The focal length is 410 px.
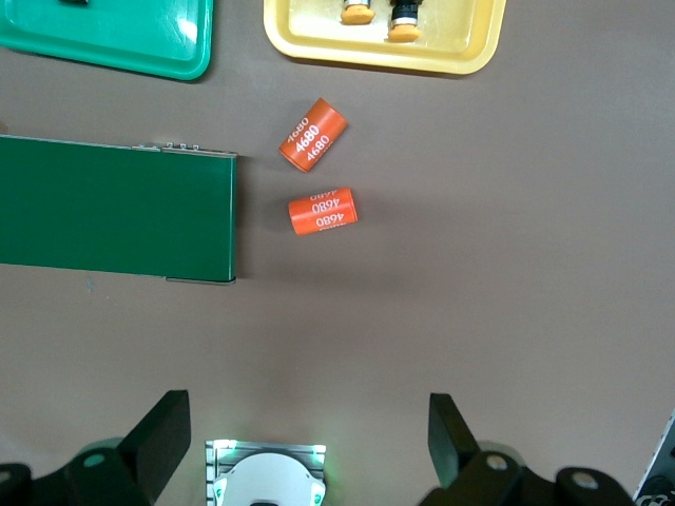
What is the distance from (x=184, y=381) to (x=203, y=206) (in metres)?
0.307

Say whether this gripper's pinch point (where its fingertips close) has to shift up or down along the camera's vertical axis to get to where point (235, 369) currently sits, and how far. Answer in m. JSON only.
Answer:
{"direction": "down", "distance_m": 0.116}

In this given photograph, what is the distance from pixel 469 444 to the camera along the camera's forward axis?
115mm

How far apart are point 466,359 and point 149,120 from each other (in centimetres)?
55.8

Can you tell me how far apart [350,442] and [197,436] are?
25.2 cm

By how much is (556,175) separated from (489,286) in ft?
0.572

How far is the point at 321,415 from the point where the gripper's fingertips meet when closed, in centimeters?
53.3

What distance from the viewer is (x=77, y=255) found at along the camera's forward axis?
1.577 ft

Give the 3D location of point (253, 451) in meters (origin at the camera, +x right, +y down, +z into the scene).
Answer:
(-0.145, 0.329, 0.677)

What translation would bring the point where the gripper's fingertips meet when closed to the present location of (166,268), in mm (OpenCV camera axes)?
(-200, -43, 328)

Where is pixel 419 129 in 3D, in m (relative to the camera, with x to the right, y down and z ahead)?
(0.100, -0.159, 0.516)

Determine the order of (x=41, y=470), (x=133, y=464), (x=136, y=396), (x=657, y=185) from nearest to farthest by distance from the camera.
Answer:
1. (x=133, y=464)
2. (x=657, y=185)
3. (x=136, y=396)
4. (x=41, y=470)

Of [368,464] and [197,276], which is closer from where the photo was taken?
[197,276]

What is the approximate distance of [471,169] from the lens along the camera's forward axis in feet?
1.751

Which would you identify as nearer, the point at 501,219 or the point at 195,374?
the point at 501,219

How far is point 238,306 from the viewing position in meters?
0.588

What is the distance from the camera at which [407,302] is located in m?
0.594

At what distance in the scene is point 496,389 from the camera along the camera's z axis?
0.650m

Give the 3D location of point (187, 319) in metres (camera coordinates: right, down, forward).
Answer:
(-0.223, 0.095, 0.593)

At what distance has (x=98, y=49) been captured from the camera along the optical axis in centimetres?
46.4

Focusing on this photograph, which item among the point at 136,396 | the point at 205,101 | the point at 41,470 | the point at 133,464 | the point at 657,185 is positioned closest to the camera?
the point at 133,464

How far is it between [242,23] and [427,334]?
48.2 cm

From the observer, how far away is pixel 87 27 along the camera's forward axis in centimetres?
46.5

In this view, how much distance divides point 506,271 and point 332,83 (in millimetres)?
351

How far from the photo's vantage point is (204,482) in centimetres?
69.7

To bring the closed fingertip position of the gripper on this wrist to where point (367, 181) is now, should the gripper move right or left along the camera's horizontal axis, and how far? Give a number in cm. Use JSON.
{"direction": "right", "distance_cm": 4.7}

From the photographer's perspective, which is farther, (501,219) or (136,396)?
(136,396)
